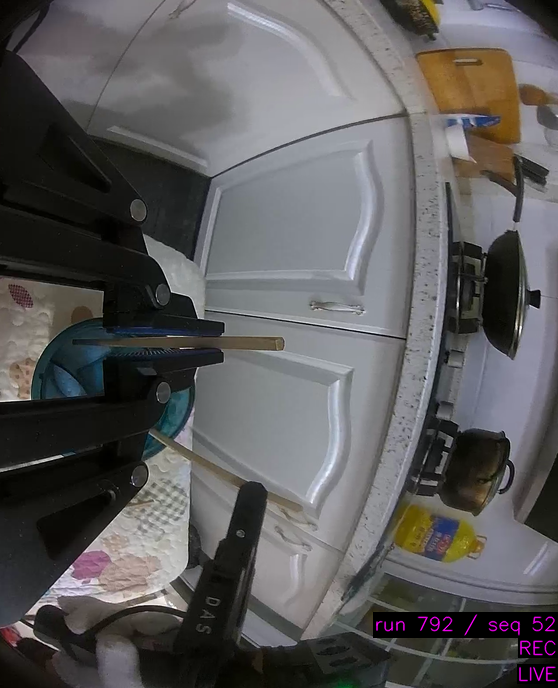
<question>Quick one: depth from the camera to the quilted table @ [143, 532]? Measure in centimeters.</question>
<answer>30.6</answer>
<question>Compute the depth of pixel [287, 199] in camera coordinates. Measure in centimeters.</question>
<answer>54.8</answer>
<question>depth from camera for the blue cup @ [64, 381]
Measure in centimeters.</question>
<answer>15.6</answer>
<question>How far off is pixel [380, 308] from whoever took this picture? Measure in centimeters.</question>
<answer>40.7</answer>
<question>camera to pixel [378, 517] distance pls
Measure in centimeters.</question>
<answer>36.1</answer>
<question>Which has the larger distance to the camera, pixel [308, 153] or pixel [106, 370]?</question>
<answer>pixel [308, 153]</answer>
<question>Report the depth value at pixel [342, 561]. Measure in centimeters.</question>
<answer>39.2</answer>
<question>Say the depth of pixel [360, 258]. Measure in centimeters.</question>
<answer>43.2</answer>
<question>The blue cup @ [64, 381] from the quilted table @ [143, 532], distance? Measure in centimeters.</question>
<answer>30.9</answer>
